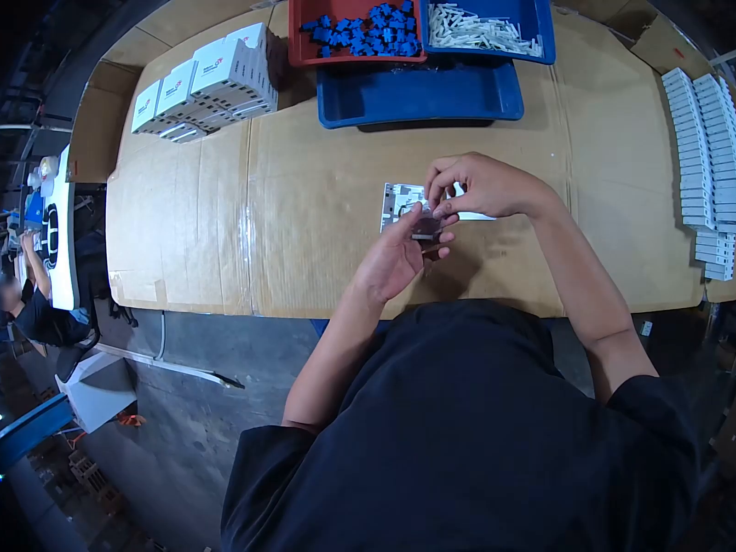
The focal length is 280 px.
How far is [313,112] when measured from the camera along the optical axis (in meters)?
0.47

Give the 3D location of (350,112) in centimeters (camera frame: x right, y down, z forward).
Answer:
(-3.5, -29.0, 44.5)

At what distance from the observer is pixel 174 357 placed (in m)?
1.45

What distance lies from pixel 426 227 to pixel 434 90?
0.870ft

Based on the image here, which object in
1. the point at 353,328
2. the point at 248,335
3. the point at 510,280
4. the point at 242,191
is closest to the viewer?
the point at 353,328

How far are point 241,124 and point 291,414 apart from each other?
0.55 m

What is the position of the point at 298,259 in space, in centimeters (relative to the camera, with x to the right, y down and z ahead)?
(-12.8, -3.0, 51.0)

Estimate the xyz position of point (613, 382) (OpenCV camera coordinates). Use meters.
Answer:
(0.280, 0.122, 0.216)

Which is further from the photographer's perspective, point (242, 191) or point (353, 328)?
point (242, 191)

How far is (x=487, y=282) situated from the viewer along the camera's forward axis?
46.5 centimetres

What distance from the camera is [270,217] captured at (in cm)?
50.6

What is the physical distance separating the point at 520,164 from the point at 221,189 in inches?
22.80

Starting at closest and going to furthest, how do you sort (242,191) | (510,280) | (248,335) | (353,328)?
(353,328) < (510,280) < (242,191) < (248,335)

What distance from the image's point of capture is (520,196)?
27.7cm

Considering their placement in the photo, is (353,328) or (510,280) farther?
(510,280)

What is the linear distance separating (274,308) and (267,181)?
0.799 ft

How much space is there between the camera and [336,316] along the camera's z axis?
403 mm

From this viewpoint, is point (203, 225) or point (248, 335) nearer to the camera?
point (203, 225)

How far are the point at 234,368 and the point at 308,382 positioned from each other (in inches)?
48.87

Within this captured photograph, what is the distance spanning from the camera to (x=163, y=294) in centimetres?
56.5

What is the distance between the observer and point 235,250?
52.5 centimetres

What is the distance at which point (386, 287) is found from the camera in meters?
0.39

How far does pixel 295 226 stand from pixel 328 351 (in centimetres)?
23.6
